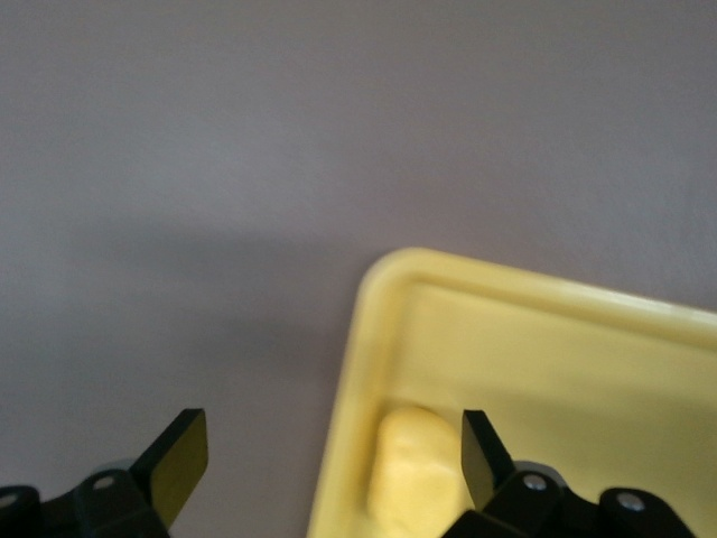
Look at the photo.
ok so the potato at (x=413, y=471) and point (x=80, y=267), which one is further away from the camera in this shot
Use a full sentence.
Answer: In this photo, of the potato at (x=413, y=471) and point (x=80, y=267), the more distant one is point (x=80, y=267).
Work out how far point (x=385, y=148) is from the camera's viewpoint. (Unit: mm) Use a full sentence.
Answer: Seen from the camera, point (x=385, y=148) lies at a depth of 289mm.
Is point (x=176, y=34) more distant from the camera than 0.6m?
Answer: No
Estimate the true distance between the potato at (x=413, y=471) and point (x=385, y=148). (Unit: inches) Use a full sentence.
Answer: Going straight from the potato at (x=413, y=471) to point (x=385, y=148) covers 8.0in.
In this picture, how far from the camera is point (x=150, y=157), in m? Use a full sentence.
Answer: The distance between the lens and point (x=150, y=157) is 0.332m.
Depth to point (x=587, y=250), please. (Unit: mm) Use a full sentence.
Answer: From the viewpoint of this photo, point (x=587, y=250) is 264mm away.
